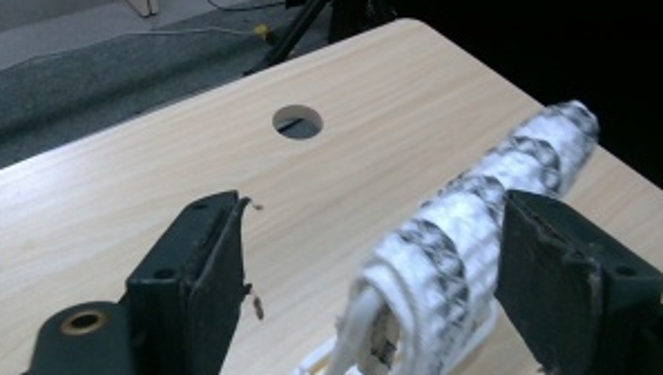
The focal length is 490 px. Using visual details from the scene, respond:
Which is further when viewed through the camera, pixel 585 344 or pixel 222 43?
pixel 222 43

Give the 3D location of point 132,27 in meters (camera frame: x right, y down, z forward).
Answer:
(-0.635, -0.510, 1.549)

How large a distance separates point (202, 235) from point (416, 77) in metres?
0.494

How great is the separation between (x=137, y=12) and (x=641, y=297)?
5.859 ft

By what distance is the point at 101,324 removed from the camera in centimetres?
6.5

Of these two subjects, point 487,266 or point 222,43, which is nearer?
point 487,266

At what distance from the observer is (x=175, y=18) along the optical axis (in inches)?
62.98

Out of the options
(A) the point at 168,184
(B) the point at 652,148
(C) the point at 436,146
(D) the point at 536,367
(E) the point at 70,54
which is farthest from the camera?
(E) the point at 70,54

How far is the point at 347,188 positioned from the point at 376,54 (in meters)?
0.207

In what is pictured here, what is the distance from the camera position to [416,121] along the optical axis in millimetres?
497

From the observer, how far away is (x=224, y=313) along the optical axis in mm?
87

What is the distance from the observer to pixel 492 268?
18.0cm

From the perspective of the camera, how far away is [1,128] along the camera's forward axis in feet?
3.994

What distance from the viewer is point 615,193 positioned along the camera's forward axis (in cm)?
46.3

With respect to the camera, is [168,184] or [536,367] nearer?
[536,367]

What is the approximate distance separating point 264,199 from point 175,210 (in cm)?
7.2

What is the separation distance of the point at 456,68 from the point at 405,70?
0.063 meters

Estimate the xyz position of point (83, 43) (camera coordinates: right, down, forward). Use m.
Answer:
(-0.750, -0.436, 1.466)

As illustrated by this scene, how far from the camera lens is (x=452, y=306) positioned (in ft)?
0.543

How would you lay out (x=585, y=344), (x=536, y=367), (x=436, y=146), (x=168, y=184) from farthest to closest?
(x=436, y=146) > (x=168, y=184) > (x=536, y=367) > (x=585, y=344)

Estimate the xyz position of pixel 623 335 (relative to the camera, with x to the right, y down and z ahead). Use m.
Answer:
(0.042, 0.021, 0.069)

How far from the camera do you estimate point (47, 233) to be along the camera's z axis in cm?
36.5

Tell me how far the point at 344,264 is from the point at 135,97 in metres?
1.162
